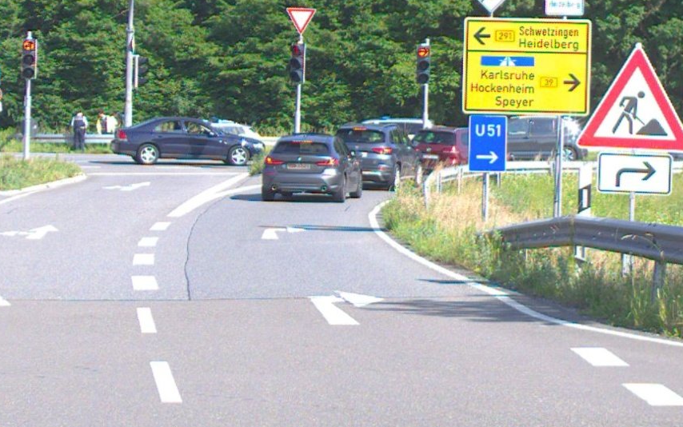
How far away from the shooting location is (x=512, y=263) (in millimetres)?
30022

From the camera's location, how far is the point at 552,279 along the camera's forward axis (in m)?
27.4

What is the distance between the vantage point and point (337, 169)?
58.6 meters

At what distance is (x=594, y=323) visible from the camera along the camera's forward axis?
22840 mm

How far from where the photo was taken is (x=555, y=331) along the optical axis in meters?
22.3

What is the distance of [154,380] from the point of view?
58.2 feet

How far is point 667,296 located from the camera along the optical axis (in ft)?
75.7

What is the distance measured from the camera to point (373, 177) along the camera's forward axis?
59158 millimetres
